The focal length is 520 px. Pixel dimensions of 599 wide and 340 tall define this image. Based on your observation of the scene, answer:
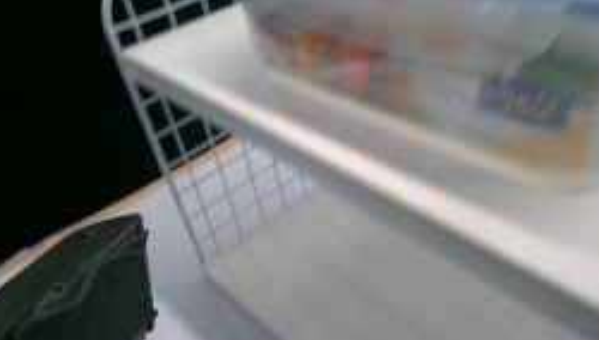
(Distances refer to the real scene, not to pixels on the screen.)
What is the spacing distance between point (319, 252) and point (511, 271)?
280 mm

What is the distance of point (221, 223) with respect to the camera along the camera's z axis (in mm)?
491

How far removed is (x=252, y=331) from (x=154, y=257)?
5.31 inches

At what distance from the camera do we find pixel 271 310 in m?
0.383

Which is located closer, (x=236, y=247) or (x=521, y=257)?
(x=521, y=257)

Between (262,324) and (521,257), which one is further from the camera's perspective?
(262,324)

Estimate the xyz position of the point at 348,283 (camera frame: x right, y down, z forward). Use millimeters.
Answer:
(38, 87, 390)

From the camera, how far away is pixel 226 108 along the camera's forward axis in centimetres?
24.3

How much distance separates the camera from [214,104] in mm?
250

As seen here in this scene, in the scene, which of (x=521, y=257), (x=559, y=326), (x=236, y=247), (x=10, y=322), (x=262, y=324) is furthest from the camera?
(x=236, y=247)

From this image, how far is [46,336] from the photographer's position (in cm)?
6.7

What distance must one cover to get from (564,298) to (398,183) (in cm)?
6.7

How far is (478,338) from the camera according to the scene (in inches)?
12.99

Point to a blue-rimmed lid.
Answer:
(504,27)

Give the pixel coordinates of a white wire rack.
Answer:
(180, 135)

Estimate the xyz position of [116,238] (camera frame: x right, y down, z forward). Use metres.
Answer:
(-0.030, 0.011, 0.086)

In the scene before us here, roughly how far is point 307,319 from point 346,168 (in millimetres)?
208

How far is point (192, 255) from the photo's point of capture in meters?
0.468

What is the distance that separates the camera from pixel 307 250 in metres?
0.426
